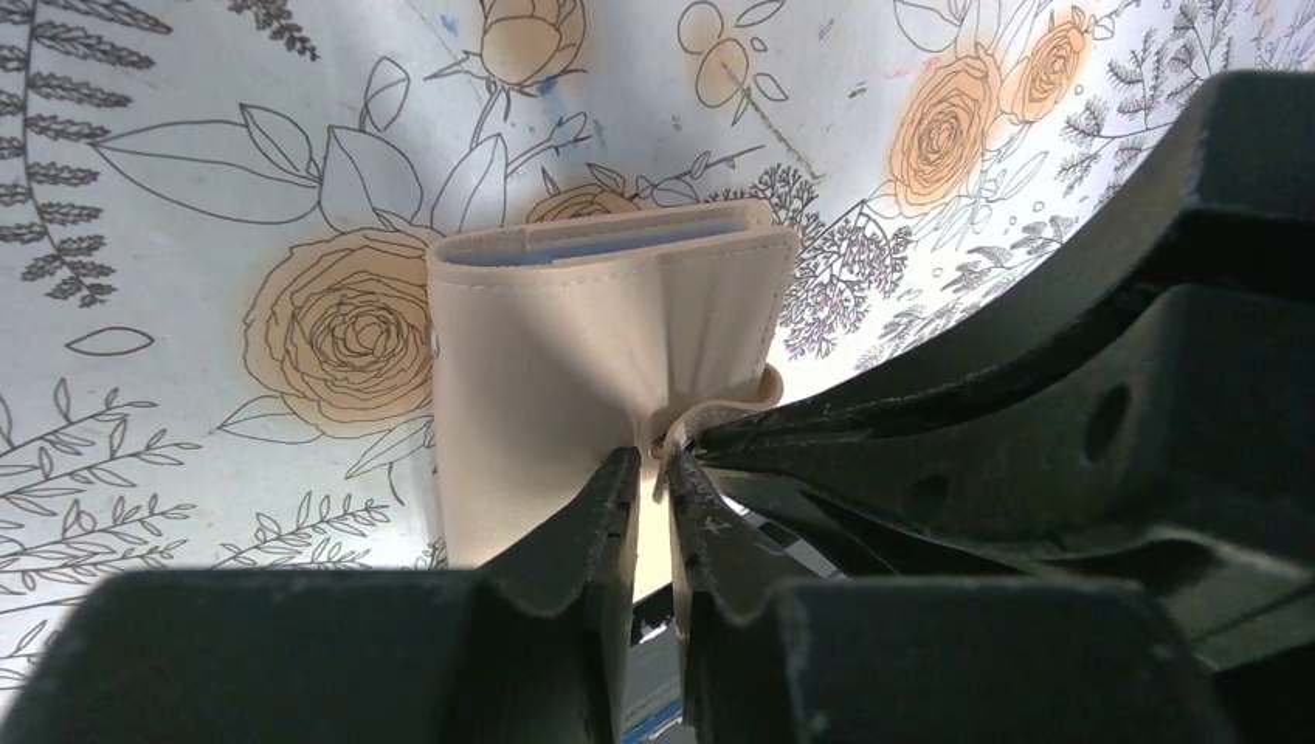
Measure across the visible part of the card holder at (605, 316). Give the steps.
True span ~ 7.3 cm
Edges: (434, 403), (765, 364)
Span in pixels = sqrt((765 - 434)**2 + (403 - 364)**2) = 333 px
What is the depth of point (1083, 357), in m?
0.076
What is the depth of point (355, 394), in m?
0.120
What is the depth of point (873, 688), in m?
0.030
